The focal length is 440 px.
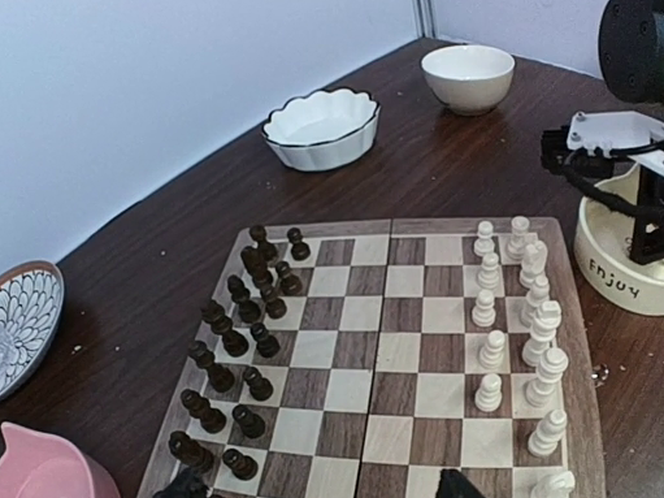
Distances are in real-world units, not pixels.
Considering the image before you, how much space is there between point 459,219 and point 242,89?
40.9cm

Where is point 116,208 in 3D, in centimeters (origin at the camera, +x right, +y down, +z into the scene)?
(-29.9, -5.8, 55.7)

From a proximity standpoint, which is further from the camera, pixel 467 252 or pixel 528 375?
pixel 467 252

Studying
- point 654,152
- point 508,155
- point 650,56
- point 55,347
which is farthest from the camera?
point 508,155

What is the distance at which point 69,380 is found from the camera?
0.352 m

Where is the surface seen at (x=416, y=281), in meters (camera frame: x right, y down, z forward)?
(0.062, 0.024, 0.319)

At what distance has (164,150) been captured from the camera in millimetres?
573

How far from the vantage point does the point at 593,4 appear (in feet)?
1.713

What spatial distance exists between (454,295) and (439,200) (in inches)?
5.51

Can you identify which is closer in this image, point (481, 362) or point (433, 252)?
point (481, 362)

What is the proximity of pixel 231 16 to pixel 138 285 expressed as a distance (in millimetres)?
393

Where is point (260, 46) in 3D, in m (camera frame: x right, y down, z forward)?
(-0.104, -0.303, 0.601)

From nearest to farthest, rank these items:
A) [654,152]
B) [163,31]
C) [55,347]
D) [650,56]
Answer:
[650,56], [654,152], [55,347], [163,31]

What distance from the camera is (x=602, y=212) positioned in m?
0.334

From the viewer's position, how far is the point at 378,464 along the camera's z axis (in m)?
0.230

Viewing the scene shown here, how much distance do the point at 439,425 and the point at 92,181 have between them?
511mm

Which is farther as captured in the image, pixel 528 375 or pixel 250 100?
pixel 250 100

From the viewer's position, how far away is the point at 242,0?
549 millimetres

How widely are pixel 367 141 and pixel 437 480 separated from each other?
0.366 meters

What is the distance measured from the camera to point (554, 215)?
0.370 meters

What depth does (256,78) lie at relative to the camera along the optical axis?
0.620 meters

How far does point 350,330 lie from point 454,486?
0.221 meters

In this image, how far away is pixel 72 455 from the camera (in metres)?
0.266
